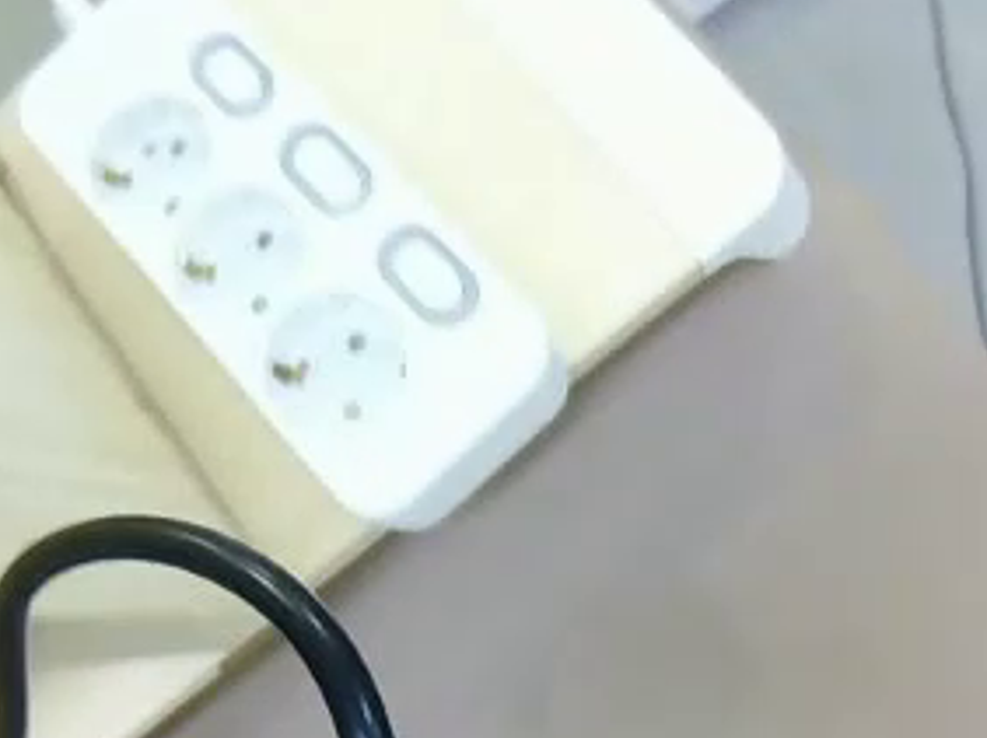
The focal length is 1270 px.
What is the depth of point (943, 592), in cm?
35.6
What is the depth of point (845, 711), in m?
0.364
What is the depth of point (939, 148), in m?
1.203
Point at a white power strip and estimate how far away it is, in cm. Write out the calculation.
Location: (404, 369)
Edge pixels: (198, 331), (384, 156)
Span in pixels = √((384 - 198)² + (331 - 156)²) = 255 px
Actual span ≈ 6.9 cm
Distance from the camera = focal length · actual span / span in pixels = 1270 · 6.9 / 255 = 34.4 cm
